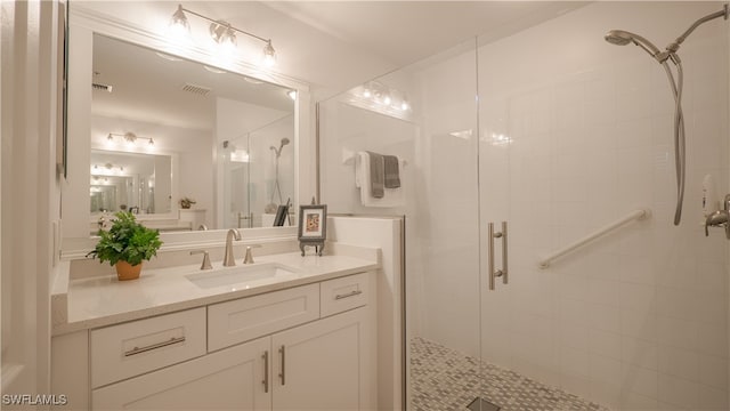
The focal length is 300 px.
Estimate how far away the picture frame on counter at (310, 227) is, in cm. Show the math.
Edges: (305, 204), (304, 256)
Physical size ~ 31.4 cm
Size in the image = sqrt((305 - 304)**2 + (256 - 204)**2) = 52 px
Depth = focal length * physical size / size in the image = 300 * 31.4 / 52 = 181.2 cm
